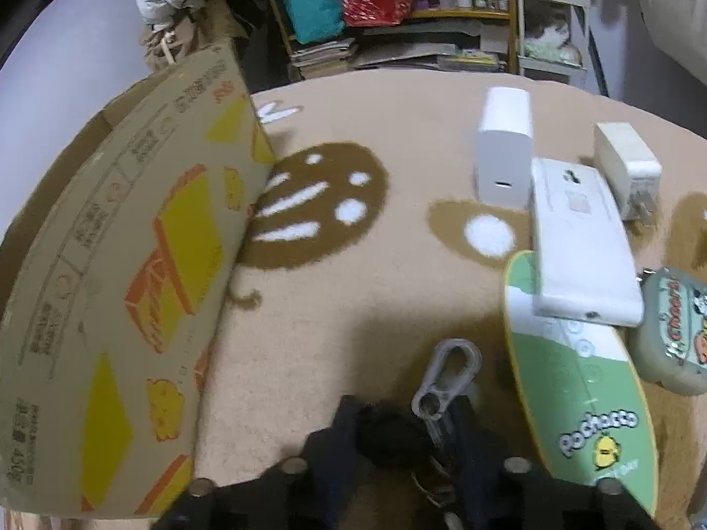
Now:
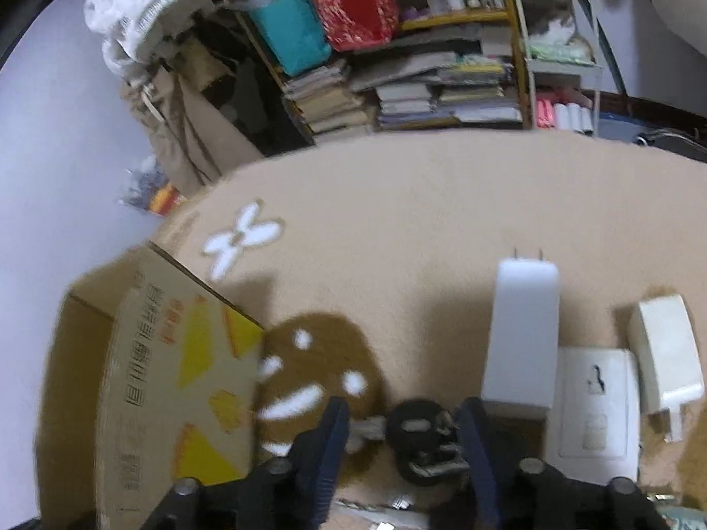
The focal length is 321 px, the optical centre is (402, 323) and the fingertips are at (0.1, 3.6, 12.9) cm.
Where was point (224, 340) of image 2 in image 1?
[249, 136]
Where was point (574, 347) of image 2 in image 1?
[549, 159]
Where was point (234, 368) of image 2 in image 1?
[249, 164]
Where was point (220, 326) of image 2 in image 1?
[250, 126]
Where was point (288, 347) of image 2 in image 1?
[298, 164]
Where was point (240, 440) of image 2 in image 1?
[235, 222]
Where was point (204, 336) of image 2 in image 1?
[239, 118]
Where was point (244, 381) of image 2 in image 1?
[252, 183]
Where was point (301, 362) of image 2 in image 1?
[310, 170]
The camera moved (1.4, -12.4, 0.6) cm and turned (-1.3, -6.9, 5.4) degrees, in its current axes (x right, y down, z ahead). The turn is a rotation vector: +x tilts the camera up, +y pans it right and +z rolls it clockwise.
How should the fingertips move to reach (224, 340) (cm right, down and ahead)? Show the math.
Same point in image 1: (249, 136)
Lens distortion: too large to triangulate
Depth ≈ 16.5 cm
Right of the camera ≈ -10.3 cm
Down from the camera ≈ 0.9 cm
Offset = (right, down, depth) - fingertips = (-10.3, 0.9, 16.5) - (0.1, 3.6, 12.9) = (-10.4, -2.7, 3.6) cm
If I closed now, would that point be between the fingertips? no
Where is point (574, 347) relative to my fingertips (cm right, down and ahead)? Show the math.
Same point in image 1: (549, 159)
Lens distortion: too large to triangulate
Depth ≈ 14.0 cm
Right of the camera ≈ 8.4 cm
Down from the camera ≈ 1.2 cm
Offset = (right, down, depth) - fingertips = (8.4, 1.2, 14.0) - (0.1, 3.6, 12.9) = (8.3, -2.4, 1.1) cm
If I closed now, would that point be between the fingertips? no
